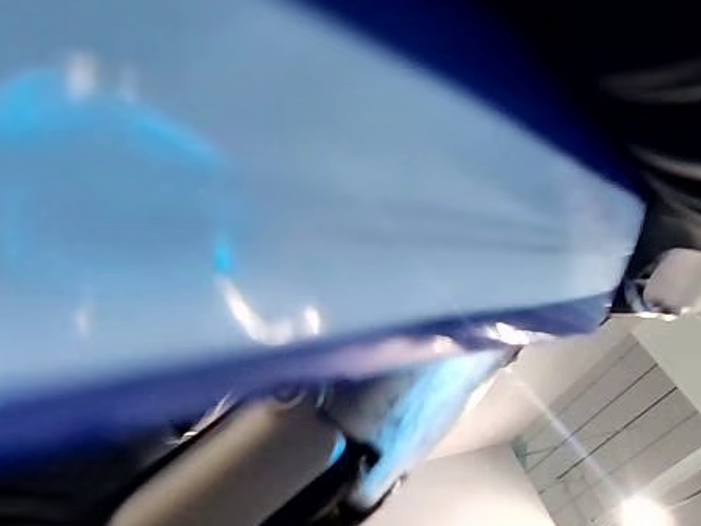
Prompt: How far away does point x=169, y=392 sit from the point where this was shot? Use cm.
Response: Estimated at 7.6 cm.

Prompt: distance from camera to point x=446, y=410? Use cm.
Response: The camera is 8.7 cm from point x=446, y=410.

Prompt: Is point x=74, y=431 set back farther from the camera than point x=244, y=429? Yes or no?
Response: no

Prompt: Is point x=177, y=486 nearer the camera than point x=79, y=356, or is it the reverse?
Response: Point x=79, y=356 sits closer.

